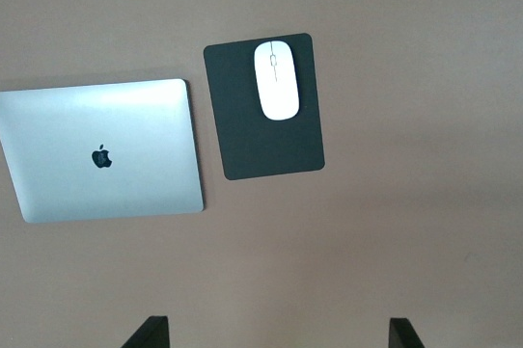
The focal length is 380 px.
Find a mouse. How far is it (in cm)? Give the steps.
Location: (274, 64)
Opposite edges: (271, 42), (282, 120)
Apparent span = √((282 − 271)² + (120 − 42)²) = 79 px
Real span ≈ 11.4 cm
Distance from the camera = focal length × real span / apparent span = 380 × 11.4 / 79 = 54.8 cm
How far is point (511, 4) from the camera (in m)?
0.547
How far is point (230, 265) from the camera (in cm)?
65.3
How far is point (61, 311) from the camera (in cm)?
67.3
